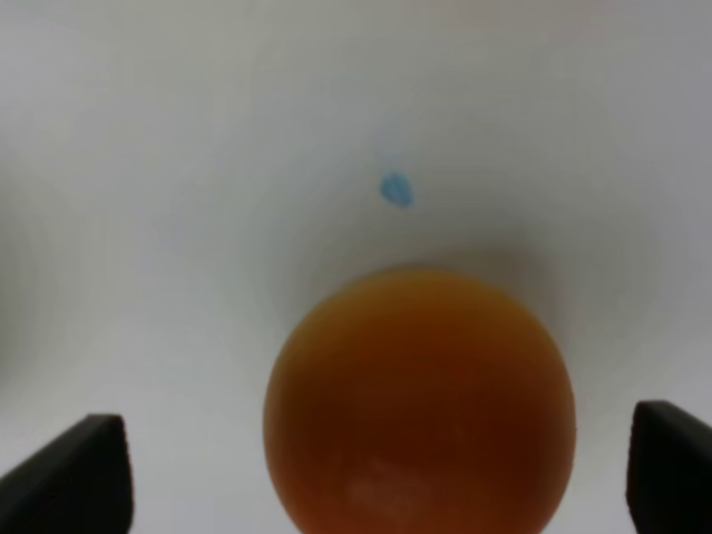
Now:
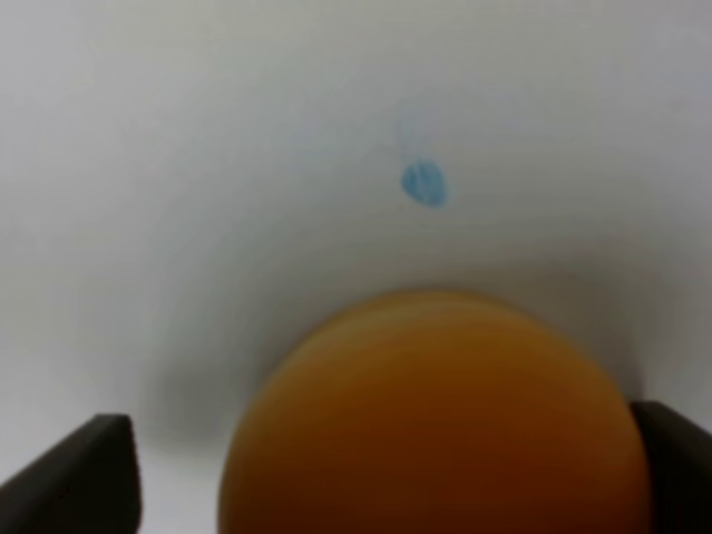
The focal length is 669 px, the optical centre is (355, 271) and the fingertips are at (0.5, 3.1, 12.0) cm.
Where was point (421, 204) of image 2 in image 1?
[396, 206]
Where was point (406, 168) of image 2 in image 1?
[384, 181]
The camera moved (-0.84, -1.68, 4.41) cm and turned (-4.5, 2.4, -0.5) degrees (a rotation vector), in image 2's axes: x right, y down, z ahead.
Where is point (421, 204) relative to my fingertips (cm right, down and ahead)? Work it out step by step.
In image 1: (396, 206)
Lens distortion: small
Without the rotation = (396, 206) rotated by (4.5, -2.4, 0.5) degrees = (369, 153)
Parallax in x = 369 - 421 = -52 px
Pixels from centre = 369 - 355 = 14 px
Depth = (focal length · move right - pixels from centre · move ahead) / parallax = (669 · (-0.84) - 14 · 4.41) / (-52) = (-561.96 - 61.74) / (-52) = -623.7 / (-52) = 12.0 cm
Right of the camera = (x - centre x) · depth / focal length = (421 - 355) · 12.0 / 669 = 1.2 cm
Down from the camera = (y - centre y) · depth / focal length = (204 - 271) · 12.0 / 669 = -1.2 cm
Offset = (right, down, depth) - fingertips = (1.2, -1.2, 12.0) - (0.5, 3.1, 12.0) = (0.7, -4.3, 0.0) cm
Would the fingertips close on that exact spot? no
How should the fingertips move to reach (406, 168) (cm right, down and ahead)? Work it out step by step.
In image 1: (384, 181)
Lens distortion: small
Without the rotation = (384, 181) rotated by (4.5, -2.4, 0.5) degrees = (357, 127)
Parallax in x = 357 - 406 = -49 px
Pixels from centre = 357 - 355 = 2 px
Depth = (focal length · move right - pixels from centre · move ahead) / parallax = (669 · (-0.84) - 2 · 4.41) / (-49) = (-561.96 - 8.82) / (-49) = -570.78 / (-49) = 11.6 cm
Right of the camera = (x - centre x) · depth / focal length = (406 - 355) · 11.6 / 669 = 0.9 cm
Down from the camera = (y - centre y) · depth / focal length = (168 - 271) · 11.6 / 669 = -1.8 cm
Offset = (right, down, depth) - fingertips = (0.9, -1.8, 11.6) - (0.5, 3.1, 12.0) = (0.4, -4.9, -0.4) cm
Would the fingertips close on that exact spot? no
